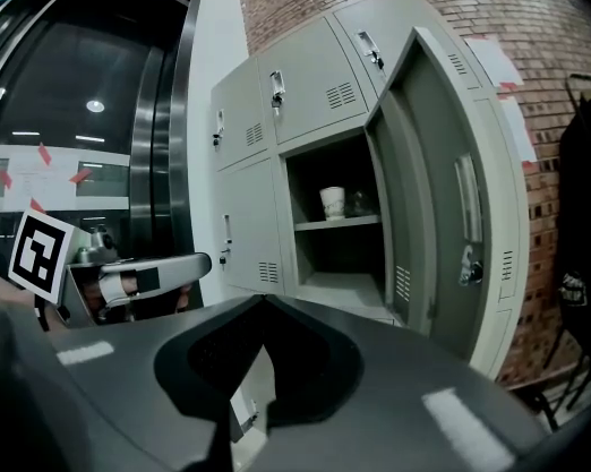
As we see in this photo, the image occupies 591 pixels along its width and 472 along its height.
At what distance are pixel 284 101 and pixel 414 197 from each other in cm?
44.4

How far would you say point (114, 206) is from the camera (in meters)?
0.438

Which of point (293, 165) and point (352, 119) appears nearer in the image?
point (352, 119)

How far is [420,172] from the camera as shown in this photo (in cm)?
21.6

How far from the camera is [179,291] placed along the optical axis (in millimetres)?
160

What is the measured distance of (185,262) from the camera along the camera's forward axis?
0.142 m

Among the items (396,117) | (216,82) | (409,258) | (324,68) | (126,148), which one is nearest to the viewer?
(396,117)

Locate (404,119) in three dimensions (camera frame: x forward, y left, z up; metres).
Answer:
(0.208, -0.174, 0.169)

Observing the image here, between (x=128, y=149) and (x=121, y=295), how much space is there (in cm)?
77.2

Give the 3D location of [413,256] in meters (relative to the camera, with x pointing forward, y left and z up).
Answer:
(0.264, -0.196, -0.037)

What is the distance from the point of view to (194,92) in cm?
52.3

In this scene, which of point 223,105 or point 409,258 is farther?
point 223,105

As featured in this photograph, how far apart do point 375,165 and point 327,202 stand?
0.162 m

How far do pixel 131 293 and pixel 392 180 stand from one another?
0.427 m

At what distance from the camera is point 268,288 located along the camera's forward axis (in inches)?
21.06

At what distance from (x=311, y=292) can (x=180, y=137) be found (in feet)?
2.365

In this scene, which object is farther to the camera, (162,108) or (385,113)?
(162,108)

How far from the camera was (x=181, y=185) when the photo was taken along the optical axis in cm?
50.4

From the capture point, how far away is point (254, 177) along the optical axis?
20.06 inches

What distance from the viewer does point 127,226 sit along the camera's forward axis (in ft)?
1.581

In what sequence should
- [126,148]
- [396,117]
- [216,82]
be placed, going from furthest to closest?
[216,82] → [126,148] → [396,117]

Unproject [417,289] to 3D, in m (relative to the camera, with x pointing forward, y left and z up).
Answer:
(0.259, -0.202, -0.091)

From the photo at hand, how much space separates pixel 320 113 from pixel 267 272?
0.483 meters
